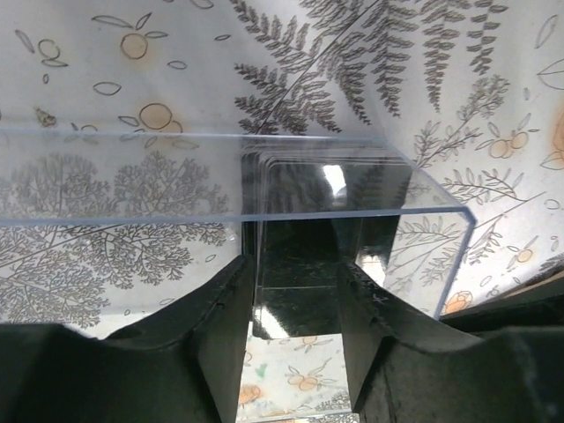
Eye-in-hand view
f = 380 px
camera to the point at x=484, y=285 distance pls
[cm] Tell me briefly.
21.6 centimeters.
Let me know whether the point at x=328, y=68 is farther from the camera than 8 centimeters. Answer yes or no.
Yes.
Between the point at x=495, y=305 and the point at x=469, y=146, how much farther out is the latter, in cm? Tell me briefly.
5.1 centimeters more distance.
